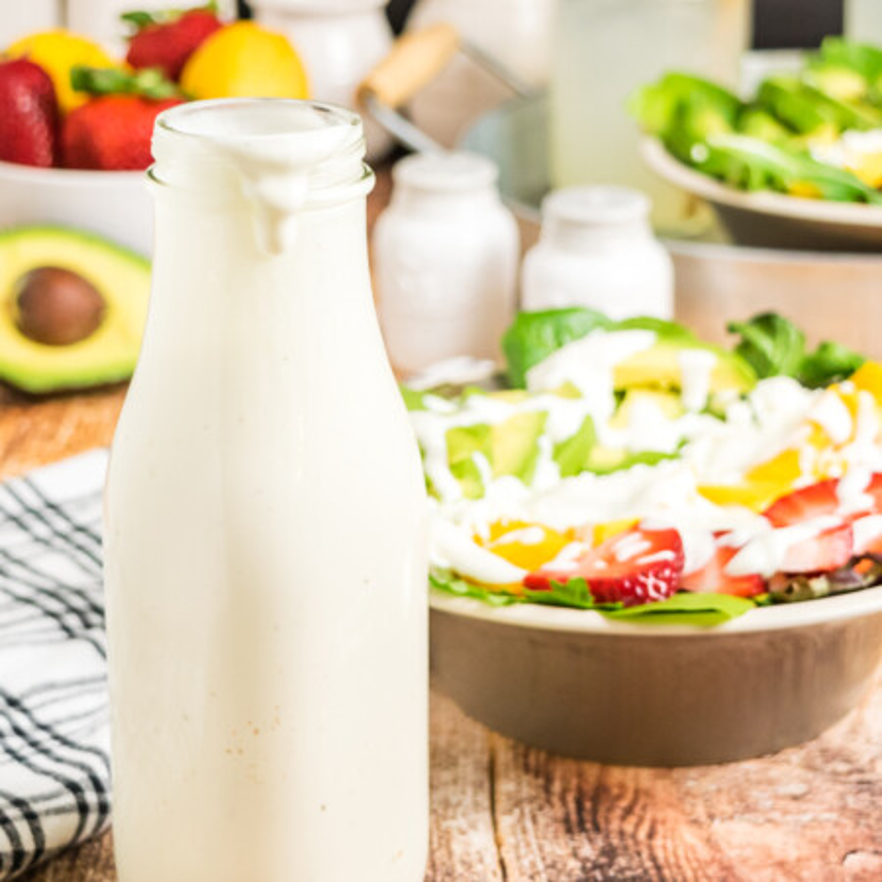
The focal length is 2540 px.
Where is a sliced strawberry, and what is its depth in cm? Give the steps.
Location: (624, 567)
Edges: (524, 583), (683, 557)
Apparent size = √((683 − 524)² + (583 − 557)²) = 161 px
Physical size ≈ 4.5 cm
Depth = focal length × physical size / apparent size = 2540 × 4.5 / 161 = 71.0 cm
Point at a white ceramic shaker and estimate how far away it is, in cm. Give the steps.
Location: (445, 261)
Edges: (440, 359), (449, 153)
Apparent size = √((449 − 440)² + (359 − 153)²) = 206 px
Physical size ≈ 8.6 cm
Depth = focal length × physical size / apparent size = 2540 × 8.6 / 206 = 106.0 cm
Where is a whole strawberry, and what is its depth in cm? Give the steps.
Location: (112, 132)
Edges: (61, 151), (179, 102)
Apparent size = √((179 − 61)² + (151 − 102)²) = 128 px
Physical size ≈ 5.1 cm
Depth = focal length × physical size / apparent size = 2540 × 5.1 / 128 = 101.2 cm
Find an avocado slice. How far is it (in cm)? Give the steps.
Location: (671, 369)
Edges: (616, 367), (751, 371)
Apparent size = √((751 − 616)² + (371 − 367)²) = 135 px
Physical size ≈ 4.4 cm
Depth = focal length × physical size / apparent size = 2540 × 4.4 / 135 = 82.8 cm
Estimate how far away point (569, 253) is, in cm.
100.3
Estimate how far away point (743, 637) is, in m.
0.713
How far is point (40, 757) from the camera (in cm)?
72.5
